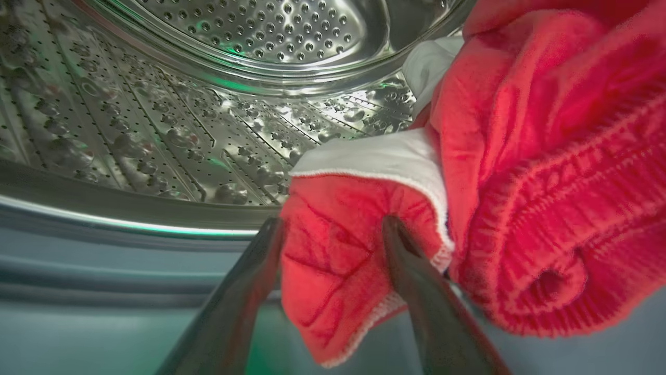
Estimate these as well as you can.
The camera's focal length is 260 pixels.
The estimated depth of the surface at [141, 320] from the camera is 95 mm.
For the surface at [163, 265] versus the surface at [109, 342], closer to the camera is the surface at [109, 342].
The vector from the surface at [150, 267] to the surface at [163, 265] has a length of 5 mm.
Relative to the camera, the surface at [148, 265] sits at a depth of 105 mm.
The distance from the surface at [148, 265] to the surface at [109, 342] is 30 mm.
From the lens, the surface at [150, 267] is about 105 mm away.
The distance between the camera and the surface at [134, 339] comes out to 90 mm.
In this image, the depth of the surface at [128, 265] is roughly 101 mm.
